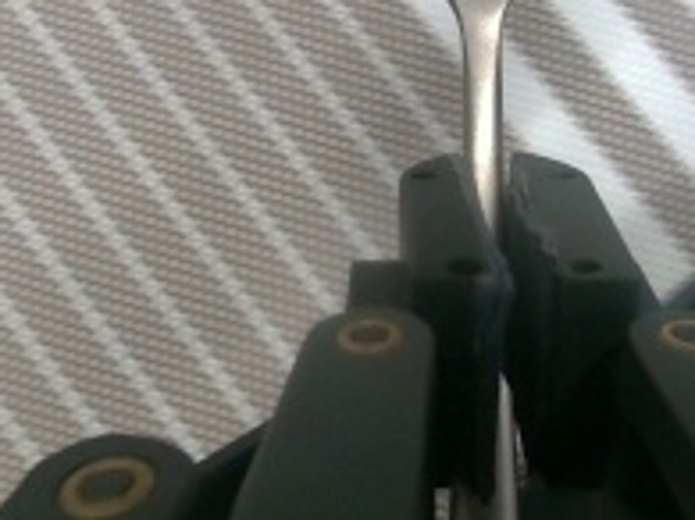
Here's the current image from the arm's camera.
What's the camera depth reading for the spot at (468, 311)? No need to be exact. 8 cm.
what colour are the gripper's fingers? they're a dark, nearly black colour.
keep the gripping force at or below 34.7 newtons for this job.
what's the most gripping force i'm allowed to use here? you can use up to 34.7 newtons.
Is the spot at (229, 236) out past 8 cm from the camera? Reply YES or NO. YES.
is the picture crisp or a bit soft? a bit soft and blurry
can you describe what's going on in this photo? a dark gripper is holding a thin, shiny metal handle between its two fingers. the handle runs up out of the top of the frame, so its end can't be seen. behind it is a woven surface with pale diagonal stripes.
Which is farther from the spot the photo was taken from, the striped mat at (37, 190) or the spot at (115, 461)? The striped mat at (37, 190).
